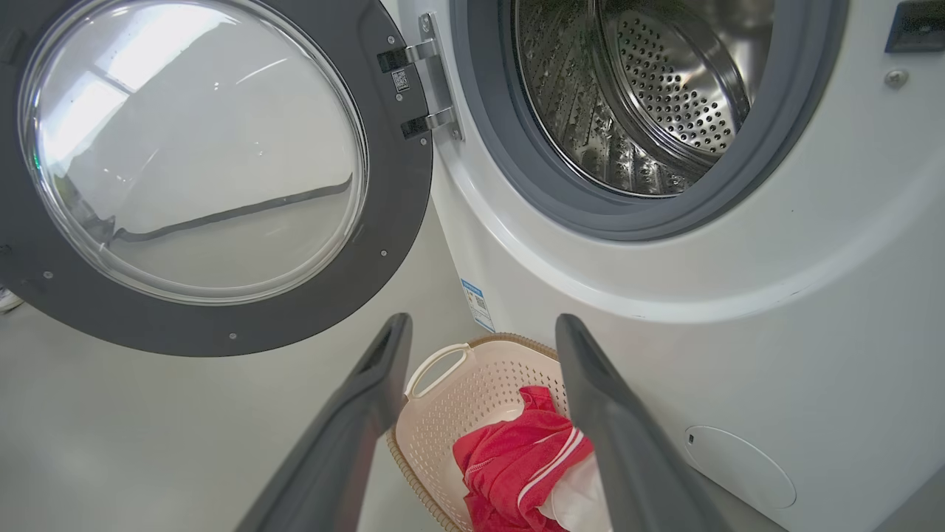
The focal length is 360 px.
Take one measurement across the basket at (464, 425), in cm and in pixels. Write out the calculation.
Real size ≈ 21.5 cm
Endpoints: (413, 489), (533, 341)
Apparent size = √((533 − 413)² + (489 − 341)²) = 191 px
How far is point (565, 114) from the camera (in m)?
0.51
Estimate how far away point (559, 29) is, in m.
0.47
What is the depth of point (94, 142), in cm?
29.2
